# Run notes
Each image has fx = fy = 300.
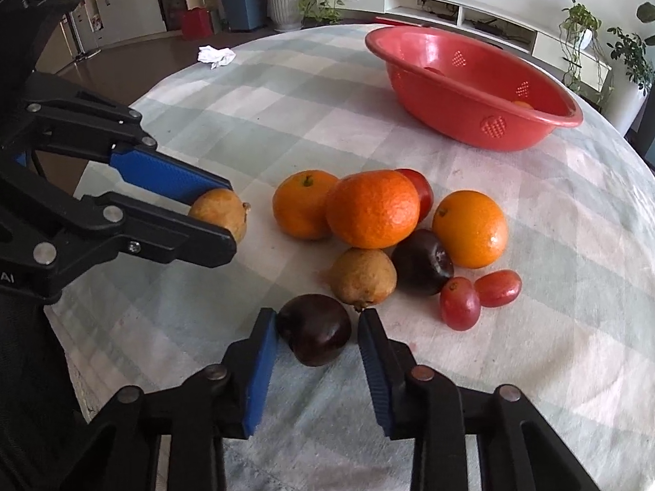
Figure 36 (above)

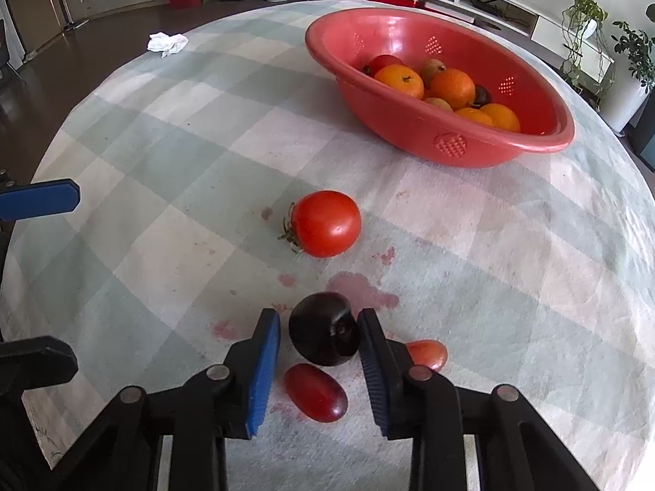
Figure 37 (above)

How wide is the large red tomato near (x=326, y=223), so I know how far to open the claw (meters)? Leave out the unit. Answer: 0.035
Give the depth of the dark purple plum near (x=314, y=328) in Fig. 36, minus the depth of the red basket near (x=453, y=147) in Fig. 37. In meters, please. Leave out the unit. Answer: -0.037
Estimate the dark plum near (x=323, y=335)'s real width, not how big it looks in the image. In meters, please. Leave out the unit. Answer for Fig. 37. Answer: 0.027
